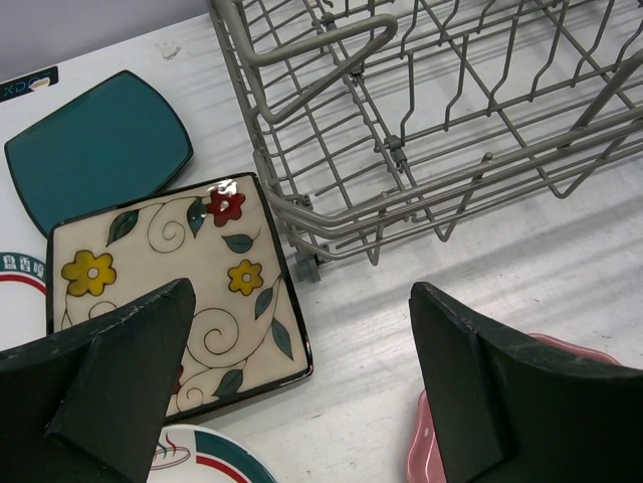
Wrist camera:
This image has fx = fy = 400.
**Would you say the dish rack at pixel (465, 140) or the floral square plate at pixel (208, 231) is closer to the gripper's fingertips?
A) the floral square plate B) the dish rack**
A

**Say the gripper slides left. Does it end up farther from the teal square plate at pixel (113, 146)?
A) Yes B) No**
B

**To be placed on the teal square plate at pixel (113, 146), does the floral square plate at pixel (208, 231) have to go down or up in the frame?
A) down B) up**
B

